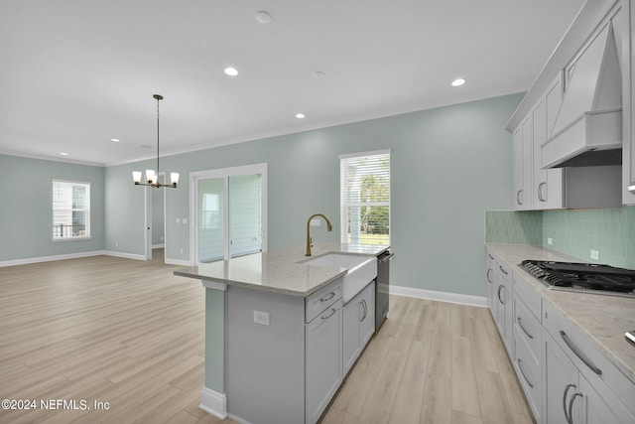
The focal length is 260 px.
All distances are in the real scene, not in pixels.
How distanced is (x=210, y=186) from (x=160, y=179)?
2.55m

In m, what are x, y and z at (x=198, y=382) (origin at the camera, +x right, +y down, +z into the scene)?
(-0.91, 1.32, 2.00)

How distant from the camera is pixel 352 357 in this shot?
207 cm

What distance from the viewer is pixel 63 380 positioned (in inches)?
79.6

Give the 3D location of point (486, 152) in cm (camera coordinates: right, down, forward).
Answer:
(224, -79, 343)

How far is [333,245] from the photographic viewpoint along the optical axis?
124 inches

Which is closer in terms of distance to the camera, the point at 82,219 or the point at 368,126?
the point at 368,126

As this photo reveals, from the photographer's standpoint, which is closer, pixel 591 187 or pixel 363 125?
pixel 591 187

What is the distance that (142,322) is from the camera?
10.2ft

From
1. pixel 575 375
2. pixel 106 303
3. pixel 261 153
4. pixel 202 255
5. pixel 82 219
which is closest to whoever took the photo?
pixel 575 375

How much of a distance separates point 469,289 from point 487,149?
1.89 meters

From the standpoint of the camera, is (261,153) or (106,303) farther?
(261,153)

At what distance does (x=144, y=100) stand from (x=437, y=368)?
4.71 metres

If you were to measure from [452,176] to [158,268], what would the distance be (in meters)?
6.46

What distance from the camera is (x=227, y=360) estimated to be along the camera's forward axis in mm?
1628

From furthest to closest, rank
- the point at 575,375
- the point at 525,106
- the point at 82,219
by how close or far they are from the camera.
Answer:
1. the point at 82,219
2. the point at 525,106
3. the point at 575,375

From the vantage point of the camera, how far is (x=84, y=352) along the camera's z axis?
96.4 inches

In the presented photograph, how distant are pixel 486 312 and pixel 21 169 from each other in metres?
10.6

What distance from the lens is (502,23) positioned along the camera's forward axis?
7.17 ft

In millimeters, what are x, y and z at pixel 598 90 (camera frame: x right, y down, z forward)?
(1460, -628, 1346)

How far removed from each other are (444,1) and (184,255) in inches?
266

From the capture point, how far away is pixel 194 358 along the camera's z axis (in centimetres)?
234

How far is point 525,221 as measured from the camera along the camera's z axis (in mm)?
3223
